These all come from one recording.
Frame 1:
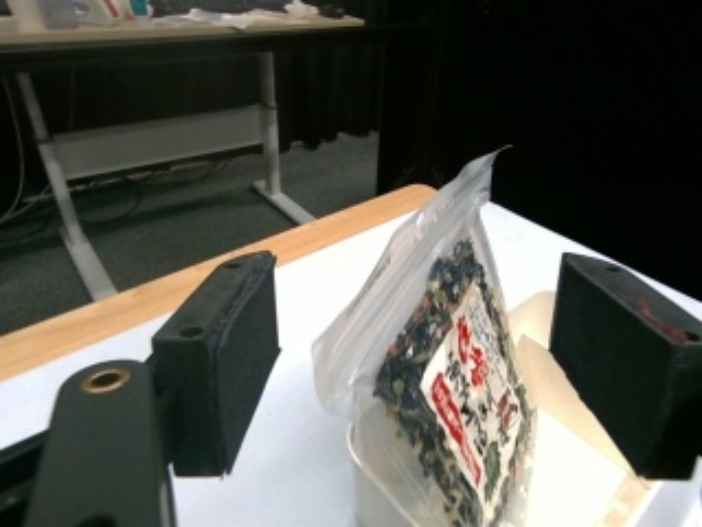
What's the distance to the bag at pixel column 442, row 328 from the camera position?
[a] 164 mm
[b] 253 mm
b

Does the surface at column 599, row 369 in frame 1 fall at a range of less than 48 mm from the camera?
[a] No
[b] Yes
a

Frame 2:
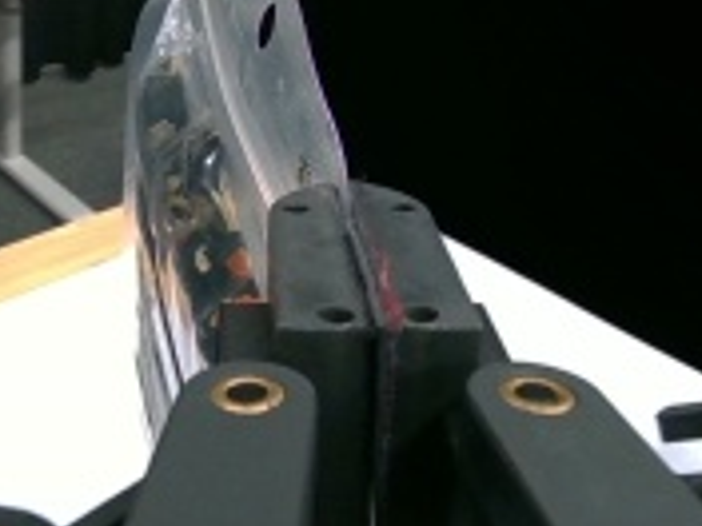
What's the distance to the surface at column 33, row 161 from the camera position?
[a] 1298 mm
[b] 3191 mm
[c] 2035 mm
c

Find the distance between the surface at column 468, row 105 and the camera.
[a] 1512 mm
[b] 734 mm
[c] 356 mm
a

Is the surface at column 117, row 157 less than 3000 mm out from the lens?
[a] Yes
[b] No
a

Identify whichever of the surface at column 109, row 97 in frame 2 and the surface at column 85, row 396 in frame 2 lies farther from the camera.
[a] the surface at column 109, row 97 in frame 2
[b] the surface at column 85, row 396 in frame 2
a

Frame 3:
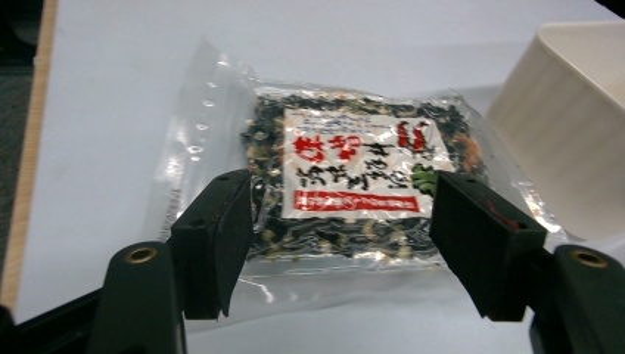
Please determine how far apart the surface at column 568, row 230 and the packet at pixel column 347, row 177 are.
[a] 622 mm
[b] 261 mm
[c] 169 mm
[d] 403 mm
c

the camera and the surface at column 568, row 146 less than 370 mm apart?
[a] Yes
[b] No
a

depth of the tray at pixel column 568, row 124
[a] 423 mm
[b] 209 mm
b

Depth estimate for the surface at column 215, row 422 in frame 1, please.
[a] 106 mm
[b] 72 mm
b

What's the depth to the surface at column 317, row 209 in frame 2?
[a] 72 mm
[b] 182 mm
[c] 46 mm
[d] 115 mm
d

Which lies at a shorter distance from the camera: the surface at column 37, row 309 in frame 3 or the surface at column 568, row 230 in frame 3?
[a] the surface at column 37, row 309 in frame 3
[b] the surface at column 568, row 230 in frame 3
a

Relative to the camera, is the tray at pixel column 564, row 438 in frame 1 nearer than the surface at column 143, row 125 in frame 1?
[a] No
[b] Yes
b

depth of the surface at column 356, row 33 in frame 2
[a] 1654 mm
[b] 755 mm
a

